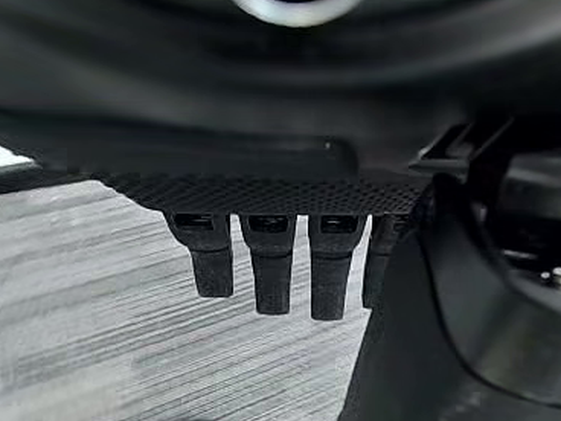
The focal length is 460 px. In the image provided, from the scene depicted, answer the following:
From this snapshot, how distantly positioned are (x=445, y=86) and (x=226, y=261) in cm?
11.1

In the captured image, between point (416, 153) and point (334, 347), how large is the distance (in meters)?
0.608

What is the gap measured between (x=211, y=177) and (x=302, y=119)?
0.029 meters

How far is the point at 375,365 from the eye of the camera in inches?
2.65

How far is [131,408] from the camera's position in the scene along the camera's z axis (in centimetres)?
55.2

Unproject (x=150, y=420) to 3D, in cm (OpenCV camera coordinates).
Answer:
(-16.4, 26.1, 55.2)

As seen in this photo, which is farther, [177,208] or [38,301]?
[38,301]

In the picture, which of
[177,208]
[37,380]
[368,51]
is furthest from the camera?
[37,380]

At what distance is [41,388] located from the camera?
0.539m

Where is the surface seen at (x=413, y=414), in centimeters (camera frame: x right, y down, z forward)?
(1.8, 2.8, 5.9)

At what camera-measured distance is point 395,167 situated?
2.69 inches

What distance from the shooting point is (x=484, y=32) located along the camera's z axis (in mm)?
50

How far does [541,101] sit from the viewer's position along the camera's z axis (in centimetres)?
5.4

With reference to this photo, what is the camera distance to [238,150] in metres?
0.066

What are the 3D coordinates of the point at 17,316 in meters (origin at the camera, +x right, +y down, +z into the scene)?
(-0.314, 0.128, 0.558)

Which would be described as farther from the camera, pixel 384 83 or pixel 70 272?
pixel 70 272

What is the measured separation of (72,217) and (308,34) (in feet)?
2.025

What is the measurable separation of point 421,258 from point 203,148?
3.3 cm

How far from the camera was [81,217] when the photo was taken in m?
0.611

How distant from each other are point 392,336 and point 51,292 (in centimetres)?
59.7

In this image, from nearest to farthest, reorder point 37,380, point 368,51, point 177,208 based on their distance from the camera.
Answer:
point 368,51, point 177,208, point 37,380

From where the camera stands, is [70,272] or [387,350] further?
[70,272]

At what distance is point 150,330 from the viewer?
58.7cm
